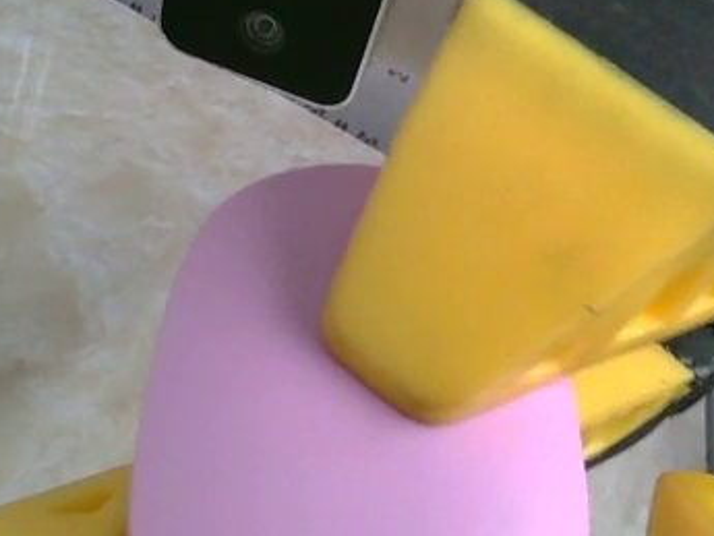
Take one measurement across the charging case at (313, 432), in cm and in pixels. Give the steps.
Real size ≈ 4.2 cm
Edge pixels: (139, 432), (578, 432)
Size in pixels = 578 − 139 = 439 px
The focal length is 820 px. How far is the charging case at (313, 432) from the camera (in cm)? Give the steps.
Depth = focal length × real size / size in pixels = 820 × 4.2 / 439 = 7.8 cm
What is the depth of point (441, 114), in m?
0.070
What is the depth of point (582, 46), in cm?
6.7
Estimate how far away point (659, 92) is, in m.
0.066
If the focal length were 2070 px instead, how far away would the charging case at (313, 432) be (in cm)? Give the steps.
Depth = focal length × real size / size in pixels = 2070 × 4.2 / 439 = 19.8 cm
